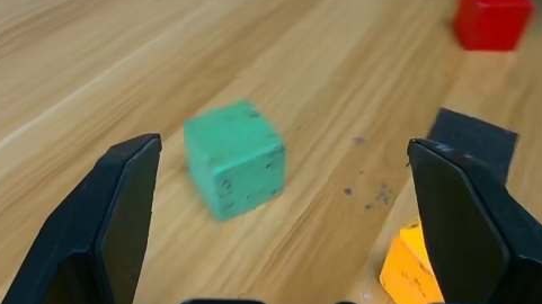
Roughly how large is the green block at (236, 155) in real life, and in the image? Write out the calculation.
True size ≈ 5.3 cm
Opposite edges: (217, 109), (256, 205)
Size in the image = √((256 − 217)² + (205 − 109)²) = 104 px
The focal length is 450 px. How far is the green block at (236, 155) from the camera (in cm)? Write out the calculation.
Distance from the camera = focal length × true size / size in the image = 450 × 5.3 / 104 = 22.9 cm
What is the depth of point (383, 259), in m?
0.209
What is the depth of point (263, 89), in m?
0.314
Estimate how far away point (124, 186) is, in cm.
9.1
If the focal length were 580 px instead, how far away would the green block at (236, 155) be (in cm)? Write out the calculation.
Distance from the camera = focal length × true size / size in the image = 580 × 5.3 / 104 = 29.6 cm
